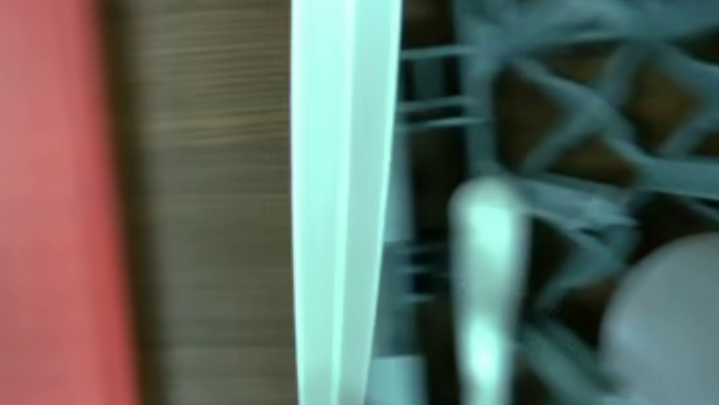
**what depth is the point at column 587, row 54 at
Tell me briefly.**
259 millimetres, roughly.

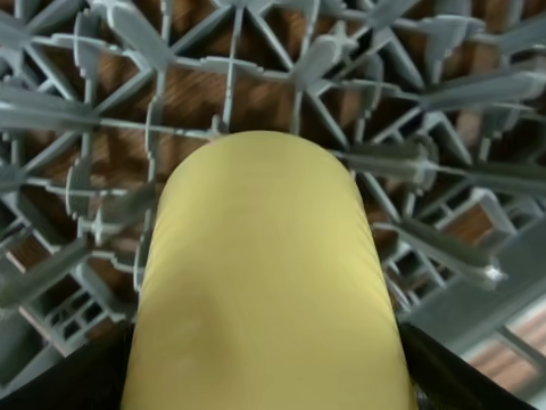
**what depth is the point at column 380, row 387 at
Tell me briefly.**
72 millimetres, roughly.

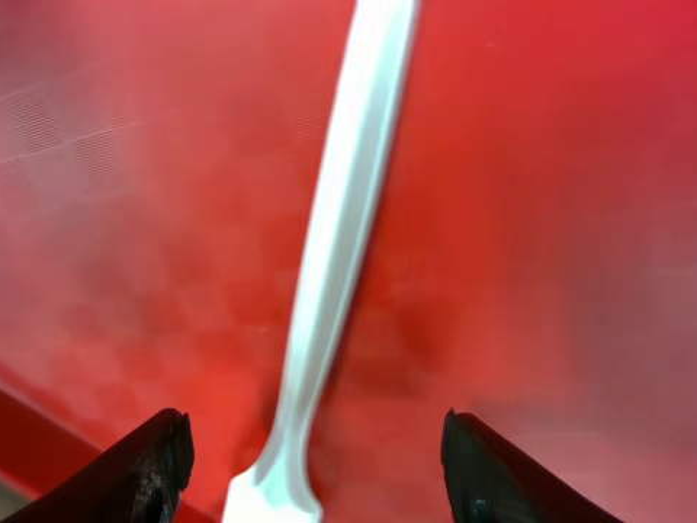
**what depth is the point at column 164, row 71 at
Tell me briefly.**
92 millimetres, roughly.

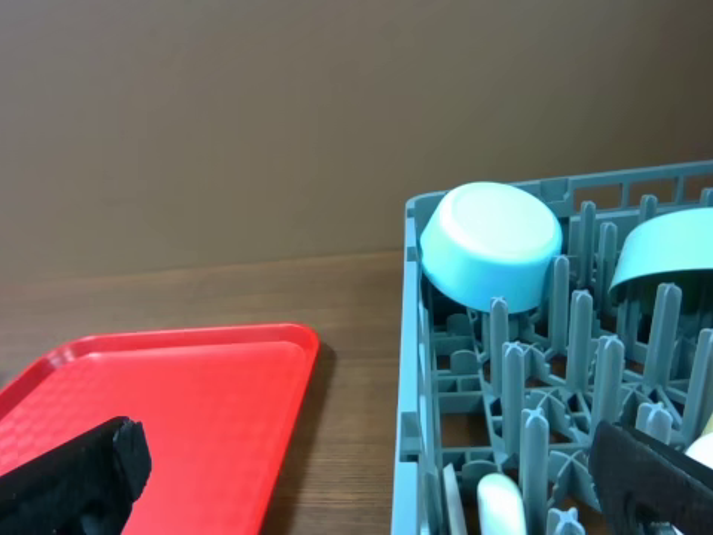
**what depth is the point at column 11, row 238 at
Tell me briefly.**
708 millimetres, roughly.

